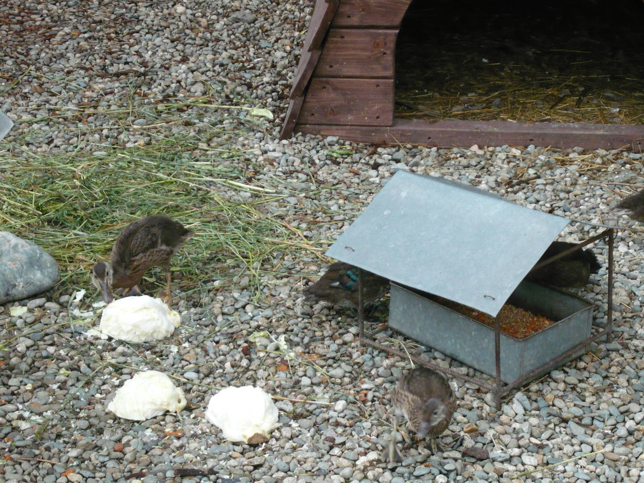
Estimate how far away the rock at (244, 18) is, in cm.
569.7
